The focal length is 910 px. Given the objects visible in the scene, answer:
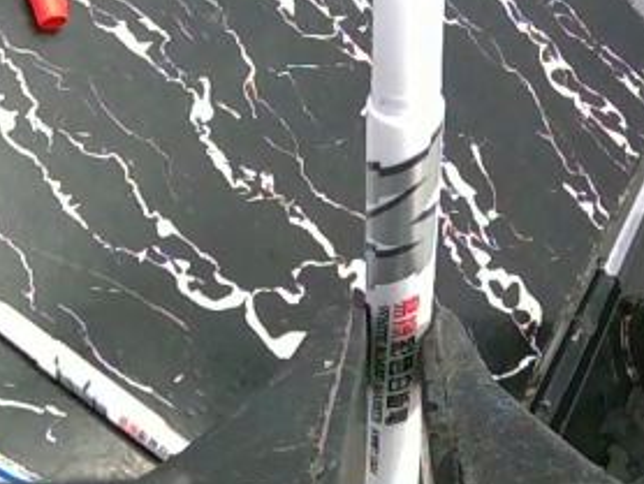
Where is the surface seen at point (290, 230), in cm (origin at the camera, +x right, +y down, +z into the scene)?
(-1.2, -0.5, 38.4)

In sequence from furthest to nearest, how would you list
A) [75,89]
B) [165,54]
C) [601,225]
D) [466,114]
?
[601,225]
[466,114]
[165,54]
[75,89]

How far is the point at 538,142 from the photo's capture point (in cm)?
49.7

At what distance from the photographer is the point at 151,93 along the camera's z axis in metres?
0.37

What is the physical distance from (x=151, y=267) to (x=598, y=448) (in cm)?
23.8

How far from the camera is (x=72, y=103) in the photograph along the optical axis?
1.134 feet

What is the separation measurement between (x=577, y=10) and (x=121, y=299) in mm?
368

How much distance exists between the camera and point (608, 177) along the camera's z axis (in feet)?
1.72

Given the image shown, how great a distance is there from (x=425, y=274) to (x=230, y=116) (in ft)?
0.86

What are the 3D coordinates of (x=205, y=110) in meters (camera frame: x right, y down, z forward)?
(-0.047, -0.054, 0.378)

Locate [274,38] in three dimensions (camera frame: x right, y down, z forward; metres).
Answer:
(-0.021, -0.092, 0.412)

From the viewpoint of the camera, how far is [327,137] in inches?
16.16

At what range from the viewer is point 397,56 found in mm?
110

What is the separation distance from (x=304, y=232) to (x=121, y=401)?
0.366ft

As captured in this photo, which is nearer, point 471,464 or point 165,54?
point 471,464

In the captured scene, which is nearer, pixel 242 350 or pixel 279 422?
pixel 279 422

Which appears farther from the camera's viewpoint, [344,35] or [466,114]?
[466,114]

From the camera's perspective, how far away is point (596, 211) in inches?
19.97

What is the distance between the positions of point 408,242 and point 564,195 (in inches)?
15.26

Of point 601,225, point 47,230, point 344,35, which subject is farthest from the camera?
point 601,225

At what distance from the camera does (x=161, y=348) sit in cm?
33.4

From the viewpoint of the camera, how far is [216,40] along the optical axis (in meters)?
0.39

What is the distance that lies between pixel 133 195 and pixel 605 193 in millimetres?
291
